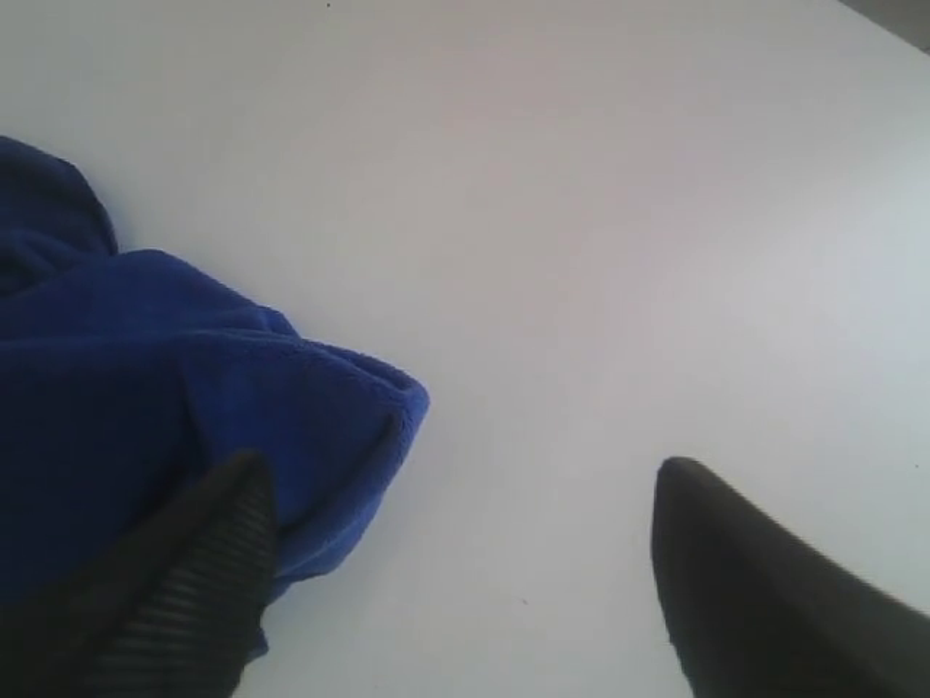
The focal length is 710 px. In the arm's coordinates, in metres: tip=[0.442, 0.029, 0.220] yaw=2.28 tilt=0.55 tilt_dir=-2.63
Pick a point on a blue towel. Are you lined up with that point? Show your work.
Blue towel: pixel (132, 394)
Where the gripper would land: (396, 471)
Gap right in the image ≈ -0.109 m
Gap up in the image ≈ 0.031 m
Image right, in the arm's axes = (cos(yaw), sin(yaw)) = (cos(2.28), sin(2.28)) = (-0.651, 0.759)
Image up, in the arm's axes = (-sin(yaw), cos(yaw)) = (-0.759, -0.651)
Move = gap right × image right + gap up × image up = -0.109 × (-0.651, 0.759) + 0.031 × (-0.759, -0.651) = (0.047, -0.103) m
Target = tip + move = (0.442, 0.029) + (0.047, -0.103) = (0.489, -0.074) m
Distance to move = √(0.047² + (-0.103)²) = 0.113 m
Lined up (within 0.02 m)? 0.113 ≥ 0.02, so no
